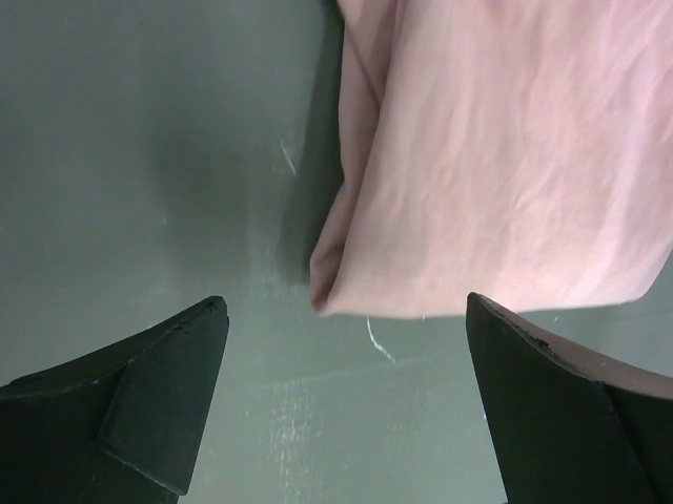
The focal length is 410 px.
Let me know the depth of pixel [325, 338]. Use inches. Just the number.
8.7
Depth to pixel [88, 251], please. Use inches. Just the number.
6.1
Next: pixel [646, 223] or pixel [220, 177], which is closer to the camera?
pixel [220, 177]
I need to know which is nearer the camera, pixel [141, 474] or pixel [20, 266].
pixel [141, 474]
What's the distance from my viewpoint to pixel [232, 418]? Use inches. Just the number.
8.3
